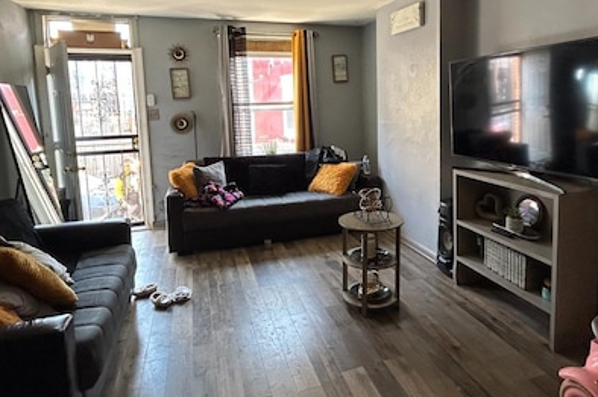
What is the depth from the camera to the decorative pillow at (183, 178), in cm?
380.1
